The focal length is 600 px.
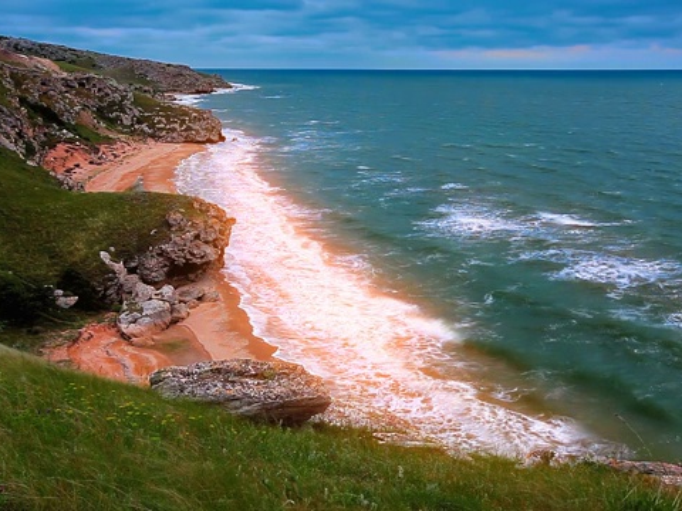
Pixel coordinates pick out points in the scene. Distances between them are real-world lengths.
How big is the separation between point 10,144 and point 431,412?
3930 centimetres

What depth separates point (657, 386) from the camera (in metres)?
24.7

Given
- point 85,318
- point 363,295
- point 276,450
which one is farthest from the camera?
point 363,295

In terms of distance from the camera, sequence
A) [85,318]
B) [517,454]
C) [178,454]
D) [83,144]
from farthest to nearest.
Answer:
[83,144] → [85,318] → [517,454] → [178,454]

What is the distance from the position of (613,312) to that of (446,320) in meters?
8.36

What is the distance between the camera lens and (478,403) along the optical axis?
23.3m

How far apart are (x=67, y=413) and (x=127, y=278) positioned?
22719 mm

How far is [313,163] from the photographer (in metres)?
77.0

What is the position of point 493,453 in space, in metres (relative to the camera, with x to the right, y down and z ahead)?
(4.84, 6.32, 19.39)

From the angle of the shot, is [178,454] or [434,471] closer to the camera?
[178,454]

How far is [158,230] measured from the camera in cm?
3475

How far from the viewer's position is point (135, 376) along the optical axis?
24.3 metres

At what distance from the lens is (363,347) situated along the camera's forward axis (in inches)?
1098

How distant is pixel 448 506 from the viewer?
8.98 metres

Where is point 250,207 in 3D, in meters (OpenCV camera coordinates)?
(-8.25, -4.34, 53.98)

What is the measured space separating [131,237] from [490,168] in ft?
158

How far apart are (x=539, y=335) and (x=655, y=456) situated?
9060mm

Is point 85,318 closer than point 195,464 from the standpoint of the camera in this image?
No

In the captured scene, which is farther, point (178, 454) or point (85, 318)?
point (85, 318)

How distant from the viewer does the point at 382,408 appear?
897 inches

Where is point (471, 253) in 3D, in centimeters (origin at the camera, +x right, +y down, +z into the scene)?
(868, -14, 4077)

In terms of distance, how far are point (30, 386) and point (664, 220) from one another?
4760cm

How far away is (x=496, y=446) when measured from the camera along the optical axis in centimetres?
2041
